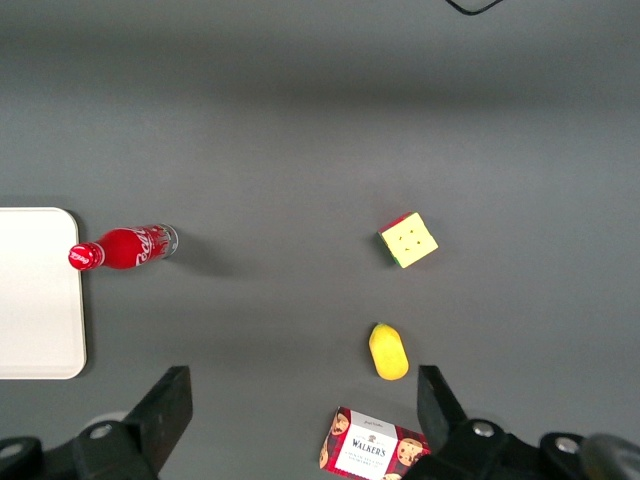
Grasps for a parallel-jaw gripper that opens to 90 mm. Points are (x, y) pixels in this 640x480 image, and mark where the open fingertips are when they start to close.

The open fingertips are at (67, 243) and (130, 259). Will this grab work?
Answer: Yes

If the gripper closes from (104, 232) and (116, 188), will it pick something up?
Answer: No

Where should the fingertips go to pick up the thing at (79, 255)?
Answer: [[100, 230], [110, 274]]

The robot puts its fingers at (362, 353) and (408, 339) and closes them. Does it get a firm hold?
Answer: Yes

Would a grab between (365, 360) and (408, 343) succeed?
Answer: Yes

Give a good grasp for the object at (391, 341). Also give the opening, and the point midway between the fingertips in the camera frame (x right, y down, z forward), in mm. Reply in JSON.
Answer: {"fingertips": [[365, 356], [407, 342]], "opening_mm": 66, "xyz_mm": [93, 164, 578]}

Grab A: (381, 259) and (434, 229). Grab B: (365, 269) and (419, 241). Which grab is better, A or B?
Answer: A

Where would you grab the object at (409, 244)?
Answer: [[380, 253], [427, 224]]

